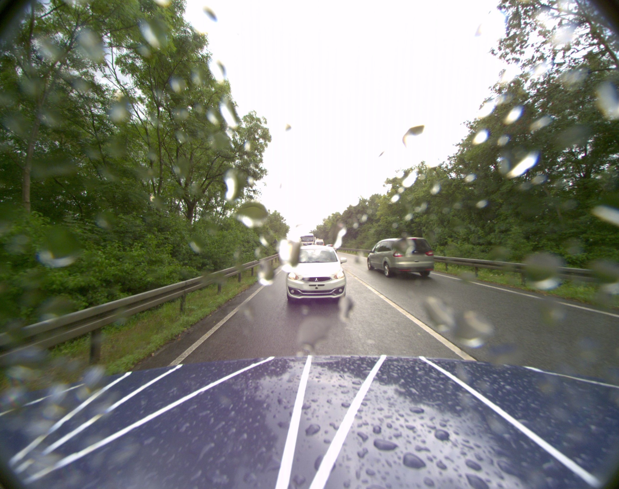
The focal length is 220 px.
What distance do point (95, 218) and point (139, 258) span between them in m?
7.04

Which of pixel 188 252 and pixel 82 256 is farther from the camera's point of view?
pixel 188 252

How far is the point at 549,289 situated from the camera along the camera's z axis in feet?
22.7

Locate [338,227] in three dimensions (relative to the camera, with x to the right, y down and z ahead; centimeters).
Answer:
(772, -535, 6079)

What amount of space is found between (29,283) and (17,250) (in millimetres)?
596

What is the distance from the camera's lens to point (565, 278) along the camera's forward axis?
19.2 ft

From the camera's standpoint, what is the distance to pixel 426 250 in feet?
24.7

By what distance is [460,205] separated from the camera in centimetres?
1694

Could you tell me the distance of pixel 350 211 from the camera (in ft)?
154

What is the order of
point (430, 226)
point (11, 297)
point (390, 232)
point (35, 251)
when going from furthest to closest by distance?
1. point (390, 232)
2. point (430, 226)
3. point (35, 251)
4. point (11, 297)

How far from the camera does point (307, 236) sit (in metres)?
38.3

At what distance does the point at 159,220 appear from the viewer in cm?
879

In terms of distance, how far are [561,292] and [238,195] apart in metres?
16.3

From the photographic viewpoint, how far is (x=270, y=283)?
9.45 meters

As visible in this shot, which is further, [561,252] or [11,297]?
[561,252]

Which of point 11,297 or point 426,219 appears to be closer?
point 11,297

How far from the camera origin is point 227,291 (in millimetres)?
7653

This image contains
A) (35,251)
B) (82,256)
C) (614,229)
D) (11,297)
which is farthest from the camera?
(614,229)

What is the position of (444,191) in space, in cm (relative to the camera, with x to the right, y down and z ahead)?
(1268, -523, 2059)

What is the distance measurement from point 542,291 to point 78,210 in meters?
16.2

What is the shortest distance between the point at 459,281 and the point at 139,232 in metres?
12.0

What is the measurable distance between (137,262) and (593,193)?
2039cm

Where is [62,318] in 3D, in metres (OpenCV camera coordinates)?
(-4.40, 1.26, 3.85)
